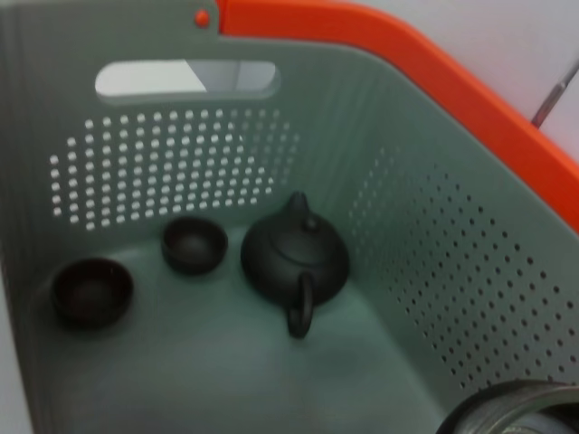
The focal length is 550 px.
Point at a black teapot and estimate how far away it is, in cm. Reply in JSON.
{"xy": [294, 253], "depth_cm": 40.2}
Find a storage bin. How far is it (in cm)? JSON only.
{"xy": [449, 201], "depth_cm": 35.7}
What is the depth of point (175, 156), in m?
0.368
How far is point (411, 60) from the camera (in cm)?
36.5
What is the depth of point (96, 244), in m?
0.396
